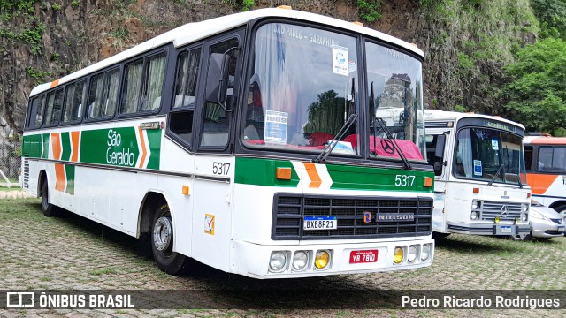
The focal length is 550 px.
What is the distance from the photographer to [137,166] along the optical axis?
8031 mm

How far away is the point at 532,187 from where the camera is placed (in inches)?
735

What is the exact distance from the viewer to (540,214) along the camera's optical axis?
50.2 ft

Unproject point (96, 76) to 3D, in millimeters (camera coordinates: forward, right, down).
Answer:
(10109, -3411, -1515)

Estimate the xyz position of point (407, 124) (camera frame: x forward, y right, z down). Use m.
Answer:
(6.80, 1.53, -0.42)

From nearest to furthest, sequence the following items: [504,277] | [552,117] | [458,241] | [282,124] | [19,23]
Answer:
[282,124], [504,277], [458,241], [19,23], [552,117]

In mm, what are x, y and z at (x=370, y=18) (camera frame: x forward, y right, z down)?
(30297, 4783, -7745)

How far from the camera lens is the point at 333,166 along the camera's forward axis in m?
5.79

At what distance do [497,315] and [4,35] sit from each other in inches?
972

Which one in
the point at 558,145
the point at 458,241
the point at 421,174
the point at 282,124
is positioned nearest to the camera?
the point at 282,124

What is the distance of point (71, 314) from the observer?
5.63 metres

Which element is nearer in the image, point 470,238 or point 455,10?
point 470,238

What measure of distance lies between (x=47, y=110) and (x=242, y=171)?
9.50 m

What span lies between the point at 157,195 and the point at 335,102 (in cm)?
309

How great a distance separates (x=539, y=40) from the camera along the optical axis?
3909 cm

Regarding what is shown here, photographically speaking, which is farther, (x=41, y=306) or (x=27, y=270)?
(x=27, y=270)

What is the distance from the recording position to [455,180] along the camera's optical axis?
11711 millimetres

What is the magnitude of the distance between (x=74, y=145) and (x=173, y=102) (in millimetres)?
4530

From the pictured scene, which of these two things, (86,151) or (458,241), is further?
(458,241)

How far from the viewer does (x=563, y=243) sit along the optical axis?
15523mm

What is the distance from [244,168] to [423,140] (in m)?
2.68

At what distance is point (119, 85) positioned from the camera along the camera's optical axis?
8953mm

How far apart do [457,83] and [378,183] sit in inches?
1168
